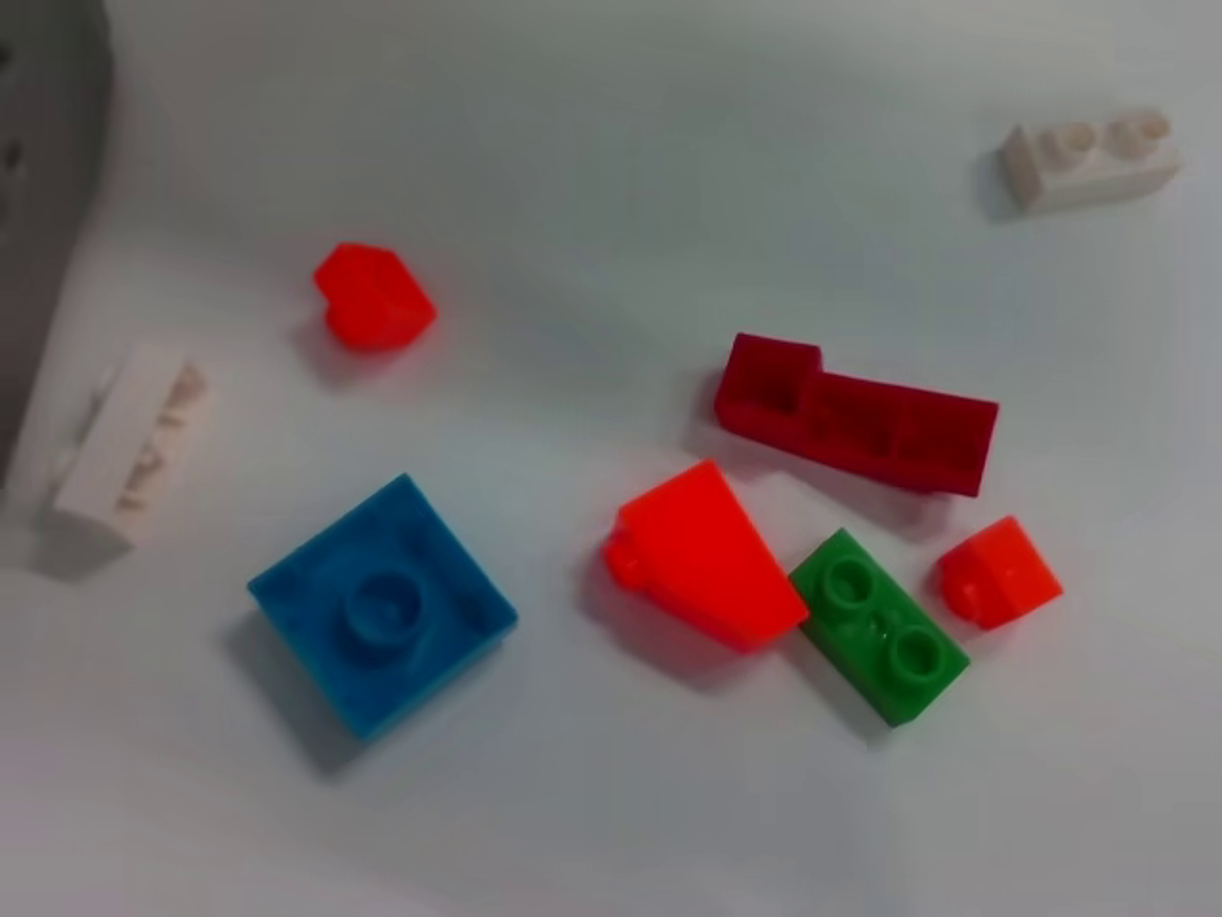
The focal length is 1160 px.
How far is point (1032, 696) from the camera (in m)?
0.208
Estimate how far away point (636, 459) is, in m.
0.216
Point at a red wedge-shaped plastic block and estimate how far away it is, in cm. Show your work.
Pixel: (684, 545)
Edge pixels: (647, 493), (747, 650)
Span in pixels = √((747 − 647)² + (650 − 493)²) = 186 px
Real span ≈ 3.1 cm
Distance = focal length × real span / span in pixels = 1160 × 3.1 / 186 = 19.3 cm
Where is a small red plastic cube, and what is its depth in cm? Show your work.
Pixel: (379, 306)
Edge pixels: (334, 252), (402, 345)
Span in pixels = √((402 − 334)² + (345 − 252)²) = 115 px
Real span ≈ 2.0 cm
Distance = focal length × real span / span in pixels = 1160 × 2.0 / 115 = 20.2 cm
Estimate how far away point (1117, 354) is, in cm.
23.1
